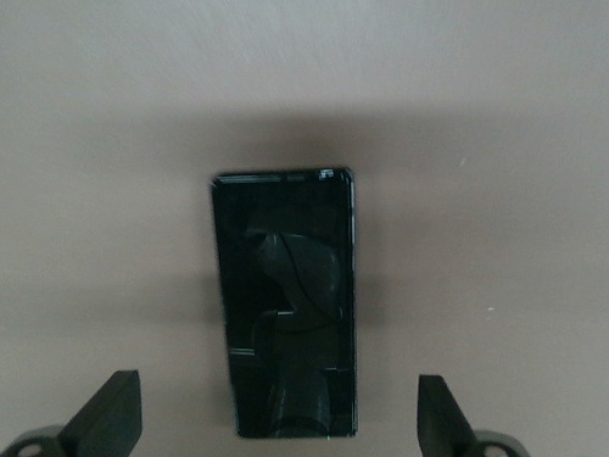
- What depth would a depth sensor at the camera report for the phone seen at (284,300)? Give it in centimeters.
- Roughly 25.1 cm.
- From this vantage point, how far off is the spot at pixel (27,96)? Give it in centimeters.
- Roughly 23.1 cm.
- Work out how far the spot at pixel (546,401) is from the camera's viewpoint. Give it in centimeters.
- Roughly 28.8 cm.
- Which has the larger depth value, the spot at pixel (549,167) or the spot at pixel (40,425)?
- The spot at pixel (40,425).
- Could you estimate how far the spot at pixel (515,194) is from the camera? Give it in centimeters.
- Roughly 24.7 cm.
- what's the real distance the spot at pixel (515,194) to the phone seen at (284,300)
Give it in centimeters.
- Roughly 13.5 cm.
